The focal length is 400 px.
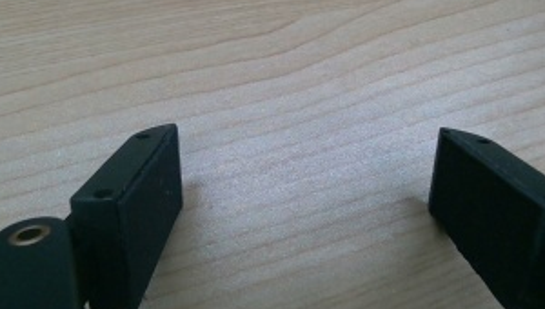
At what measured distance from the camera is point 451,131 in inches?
3.38

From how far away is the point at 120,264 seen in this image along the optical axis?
2.66 inches

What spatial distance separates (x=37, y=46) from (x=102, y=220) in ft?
0.313

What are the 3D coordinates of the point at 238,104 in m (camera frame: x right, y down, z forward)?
(-0.010, -0.016, 0.122)

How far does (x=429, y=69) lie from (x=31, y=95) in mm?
128

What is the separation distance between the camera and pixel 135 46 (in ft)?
0.429

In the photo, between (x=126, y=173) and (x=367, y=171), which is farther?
(x=367, y=171)

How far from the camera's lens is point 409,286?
0.100 m

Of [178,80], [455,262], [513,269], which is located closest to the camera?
[513,269]

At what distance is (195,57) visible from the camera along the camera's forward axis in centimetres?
12.9

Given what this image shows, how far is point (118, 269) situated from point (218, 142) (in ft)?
0.178

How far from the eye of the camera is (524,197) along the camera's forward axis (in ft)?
0.212

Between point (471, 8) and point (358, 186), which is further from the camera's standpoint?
point (471, 8)

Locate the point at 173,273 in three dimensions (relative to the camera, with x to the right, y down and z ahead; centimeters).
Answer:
(-2.5, 3.0, 10.0)

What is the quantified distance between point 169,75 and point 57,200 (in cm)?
4.9

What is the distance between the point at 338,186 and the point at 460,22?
7.9cm

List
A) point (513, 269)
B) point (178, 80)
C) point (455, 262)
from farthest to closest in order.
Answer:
point (178, 80), point (455, 262), point (513, 269)

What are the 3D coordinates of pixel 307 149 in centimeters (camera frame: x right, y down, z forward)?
(1.0, -0.1, 11.5)

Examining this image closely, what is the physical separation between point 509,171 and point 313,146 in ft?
0.179

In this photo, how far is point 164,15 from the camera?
0.137m

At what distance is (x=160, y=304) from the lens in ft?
0.318

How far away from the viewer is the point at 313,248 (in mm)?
103

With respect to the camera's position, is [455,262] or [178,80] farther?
[178,80]
